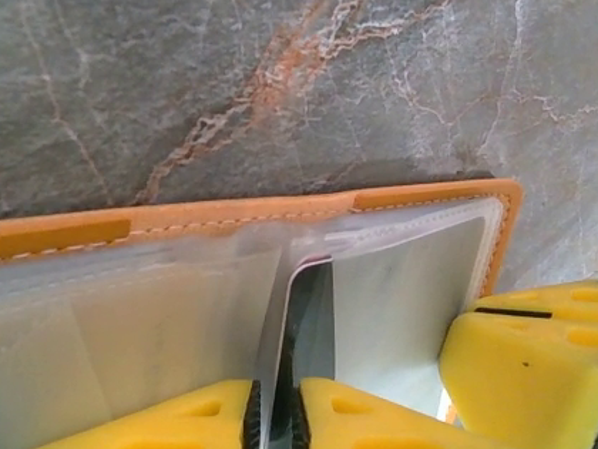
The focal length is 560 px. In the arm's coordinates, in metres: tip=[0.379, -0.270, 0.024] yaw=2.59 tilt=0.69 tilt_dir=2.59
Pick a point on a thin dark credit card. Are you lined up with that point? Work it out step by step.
Thin dark credit card: at (313, 314)
Going straight down, the gripper lands at: (275, 402)
Gap right in the picture ≈ 0.010 m
Gap up in the picture ≈ 0.013 m
Picture right, in the arm's axes = (cos(yaw), sin(yaw)) = (cos(2.59), sin(2.59)) = (-0.852, 0.524)
Picture up, in the arm's axes = (-sin(yaw), cos(yaw)) = (-0.524, -0.852)
Move = gap right * picture right + gap up * picture up = 0.010 * (-0.852, 0.524) + 0.013 * (-0.524, -0.852) = (-0.015, -0.006) m
Target = tip + move = (0.379, -0.270) + (-0.015, -0.006) = (0.364, -0.276) m
Distance to move = sqrt((-0.015)^2 + (-0.006)^2) = 0.016 m
Lined up (within 0.02 m)? 0.016 < 0.02, so yes
